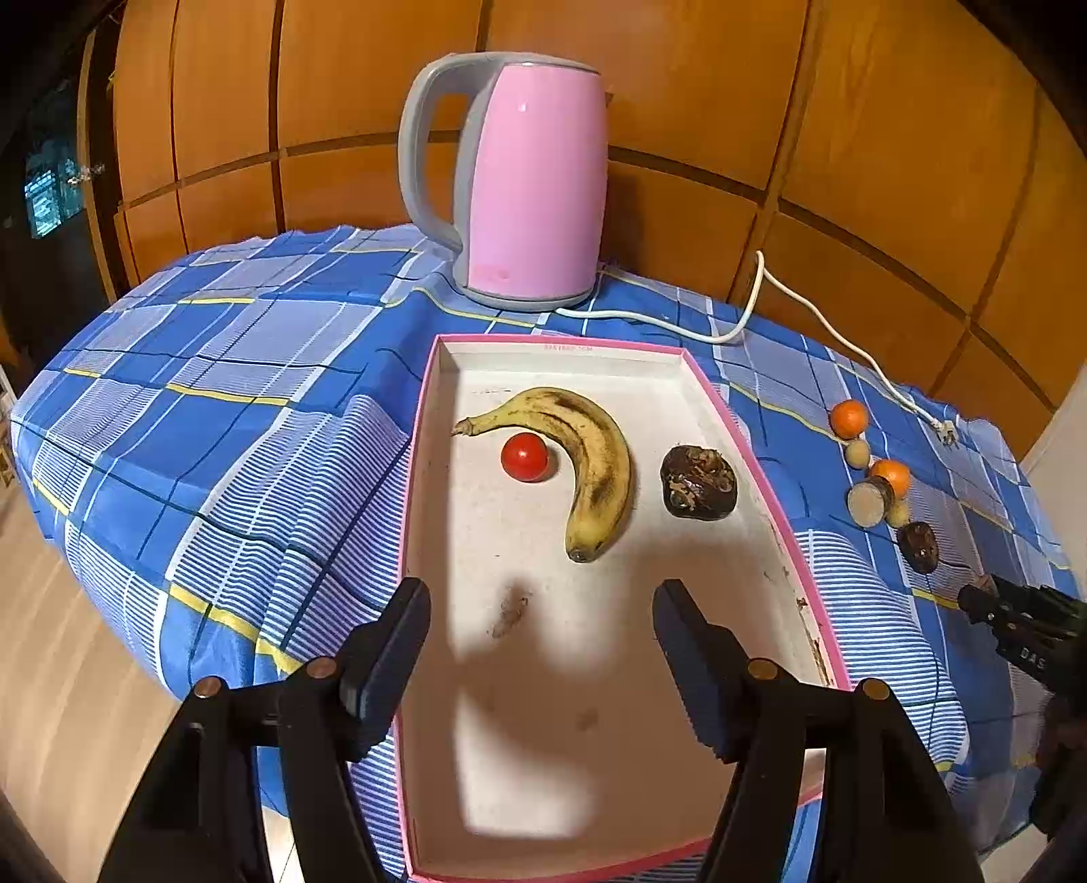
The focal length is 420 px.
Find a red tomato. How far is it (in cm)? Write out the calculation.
Pixel: (525, 457)
Opposite edges: (525, 432), (525, 481)
Span in the image = 481 − 432 = 49 px
Physical span ≈ 2.6 cm
Distance from the camera = focal length × physical span / span in the image = 420 × 2.6 / 49 = 22.3 cm
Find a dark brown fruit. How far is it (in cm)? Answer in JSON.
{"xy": [698, 483], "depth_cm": 21.2}
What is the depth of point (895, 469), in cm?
25.5
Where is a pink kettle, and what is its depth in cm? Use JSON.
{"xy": [530, 184], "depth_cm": 28.0}
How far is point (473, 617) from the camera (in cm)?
17.4
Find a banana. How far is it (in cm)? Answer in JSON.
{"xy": [592, 462], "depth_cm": 21.1}
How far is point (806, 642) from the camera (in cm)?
16.2
